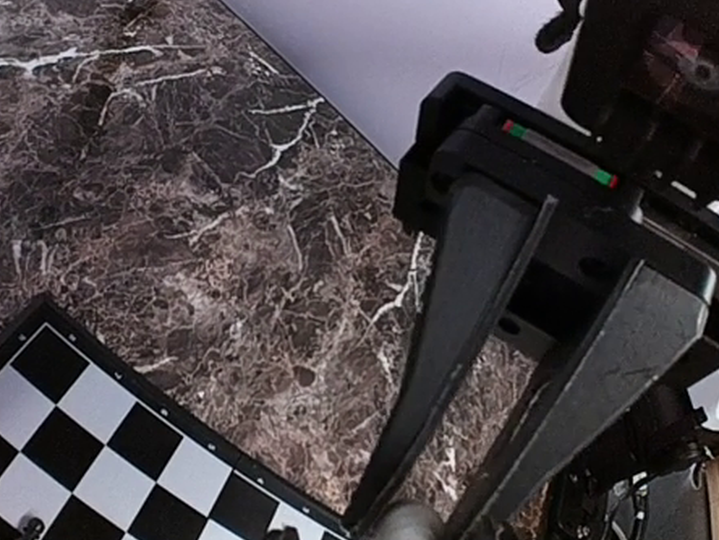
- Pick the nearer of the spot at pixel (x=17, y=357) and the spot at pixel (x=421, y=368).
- the spot at pixel (x=421, y=368)
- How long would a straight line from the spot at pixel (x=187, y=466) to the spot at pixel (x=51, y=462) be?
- 72 mm
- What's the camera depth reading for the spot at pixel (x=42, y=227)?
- 306 mm
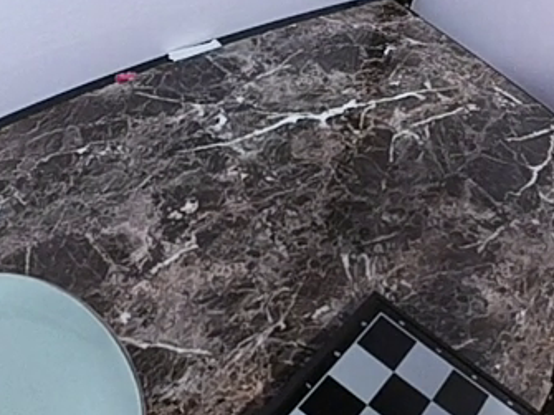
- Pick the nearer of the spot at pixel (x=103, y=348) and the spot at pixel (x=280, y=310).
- the spot at pixel (x=103, y=348)
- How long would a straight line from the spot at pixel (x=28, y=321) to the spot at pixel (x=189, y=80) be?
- 295 mm
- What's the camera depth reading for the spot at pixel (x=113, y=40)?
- 539 mm
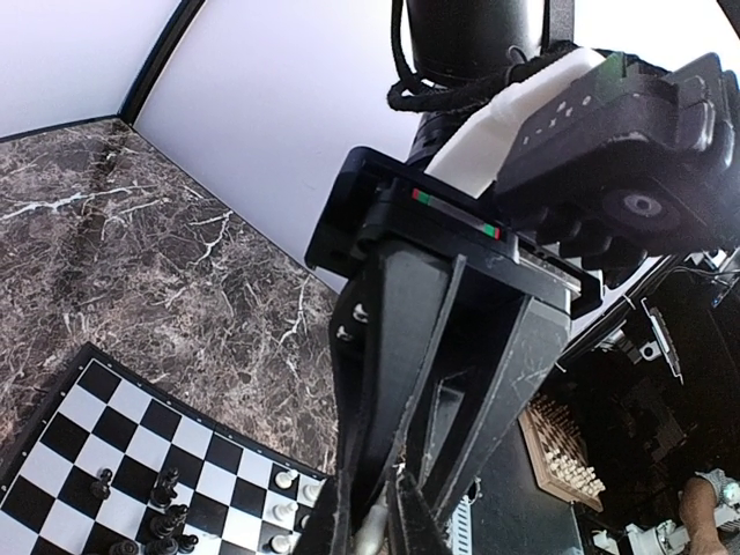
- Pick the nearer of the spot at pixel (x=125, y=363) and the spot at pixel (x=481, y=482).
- the spot at pixel (x=125, y=363)
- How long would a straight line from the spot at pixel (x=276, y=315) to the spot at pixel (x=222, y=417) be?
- 201 mm
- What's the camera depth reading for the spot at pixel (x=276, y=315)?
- 541 mm
